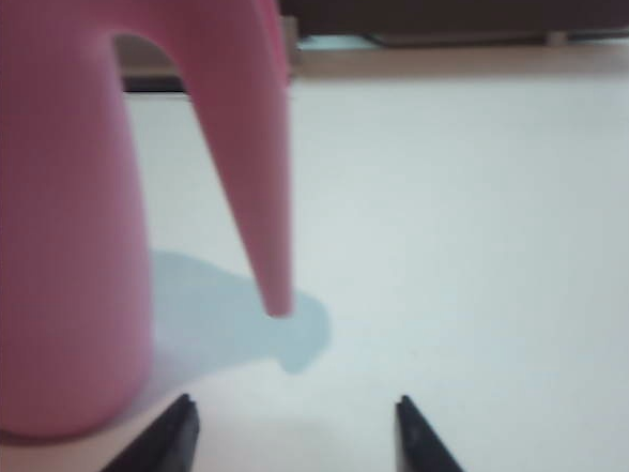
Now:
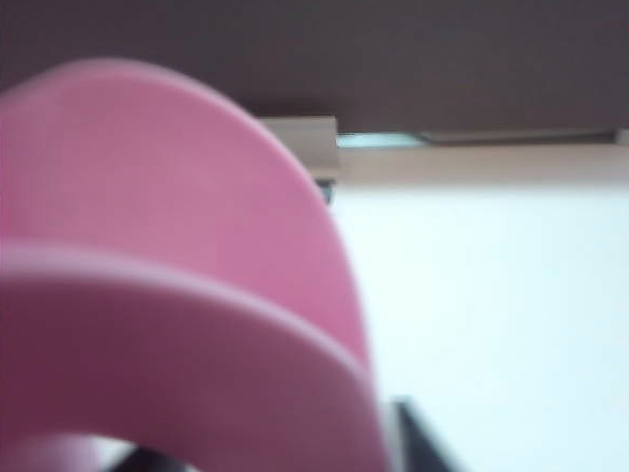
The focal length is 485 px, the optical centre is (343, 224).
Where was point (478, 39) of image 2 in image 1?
out of view
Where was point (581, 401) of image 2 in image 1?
[455, 210]
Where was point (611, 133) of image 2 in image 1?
[542, 37]
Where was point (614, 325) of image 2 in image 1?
[496, 167]
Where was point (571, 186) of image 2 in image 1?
[496, 78]
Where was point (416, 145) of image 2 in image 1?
[371, 48]
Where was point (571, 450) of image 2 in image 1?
[439, 235]
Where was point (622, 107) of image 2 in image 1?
[550, 11]
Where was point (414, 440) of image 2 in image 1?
on the gripper
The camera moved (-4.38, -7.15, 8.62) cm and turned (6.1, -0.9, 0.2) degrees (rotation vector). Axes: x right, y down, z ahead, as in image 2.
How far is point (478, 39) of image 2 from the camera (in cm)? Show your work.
In image 1: out of view, so can't triangulate
Depth by eye: about 52.1 cm
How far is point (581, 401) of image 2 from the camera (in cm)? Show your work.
In image 1: (455, 210)
Lens distortion: small
Corrected for the turn = (455, 210) rotated by (-6.1, 0.9, -0.2) degrees = (463, 261)
Parallax in y = 261 - 401 = -140 px
Pixels from centre = 261 - 224 = 37 px
Depth = (focal length * move down - pixels from centre * move ahead) / parallax = (485 * (-7.15) - 37 * 8.62) / (-140) = (-3467.75 - 318.94) / (-140) = -3786.69 / (-140) = 27.0 cm
